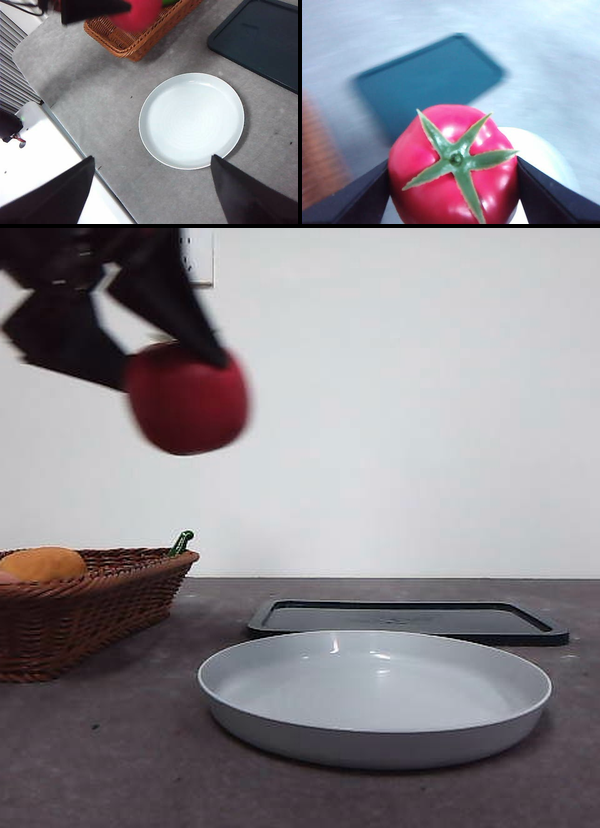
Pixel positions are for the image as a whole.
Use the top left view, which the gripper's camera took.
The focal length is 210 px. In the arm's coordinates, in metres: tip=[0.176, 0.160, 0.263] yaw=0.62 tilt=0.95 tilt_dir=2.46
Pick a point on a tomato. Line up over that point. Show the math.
Tomato: pixel (140, 14)
Spot straight below the gripper: (207, 207)
Gap right in the image ≈ -0.038 m
Gap up in the image ≈ 0.221 m
Image right, in the arm's axes = (cos(yaw), sin(yaw)) = (cos(0.62), sin(0.62)) = (0.814, 0.581)
Image up, in the arm's axes = (-sin(yaw), cos(yaw)) = (-0.581, 0.814)
Move = gap right × image right + gap up × image up = -0.038 × (0.814, 0.581) + 0.221 × (-0.581, 0.814) = (-0.159, 0.158) m
New position = tip + move = (0.176, 0.160) + (-0.159, 0.158) = (0.017, 0.318) m
Length of the move = √((-0.159)² + 0.158²) = 0.224 m
Lined up before the move (within 0.02 m)? 0.224 ≥ 0.02, so no
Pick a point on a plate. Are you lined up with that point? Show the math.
Plate: pixel (192, 120)
Spot straight below the gripper: (207, 207)
Gap right in the image ≈ -0.008 m
Gap up in the image ≈ 0.143 m
Image right, in the arm's axes = (cos(yaw), sin(yaw)) = (cos(0.62), sin(0.62)) = (0.814, 0.581)
Image up, in the arm's axes = (-sin(yaw), cos(yaw)) = (-0.581, 0.814)
Move = gap right × image right + gap up × image up = -0.008 × (0.814, 0.581) + 0.143 × (-0.581, 0.814) = (-0.090, 0.112) m
New position = tip + move = (0.176, 0.160) + (-0.090, 0.112) = (0.086, 0.272) m
Length of the move = √((-0.090)² + 0.112²) = 0.144 m
Lined up (within 0.02 m)? 0.144 ≥ 0.02, so no
